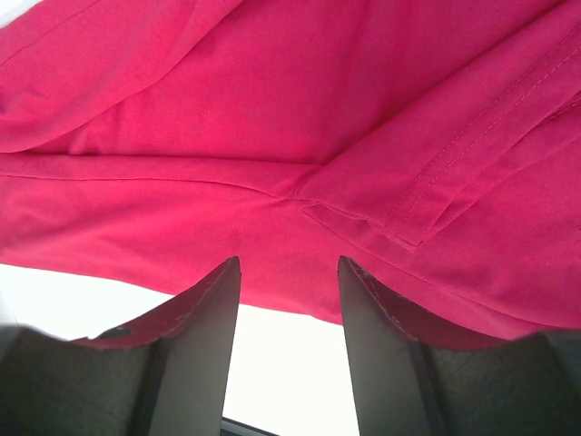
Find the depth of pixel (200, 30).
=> ~19.6 centimeters
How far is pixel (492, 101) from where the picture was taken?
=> ~15.7 centimeters
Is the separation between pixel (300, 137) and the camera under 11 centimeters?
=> no
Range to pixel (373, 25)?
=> ~17.1 centimeters
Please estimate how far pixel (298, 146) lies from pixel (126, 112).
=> ~11.9 centimeters
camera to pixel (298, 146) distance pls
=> ~20.8 centimeters
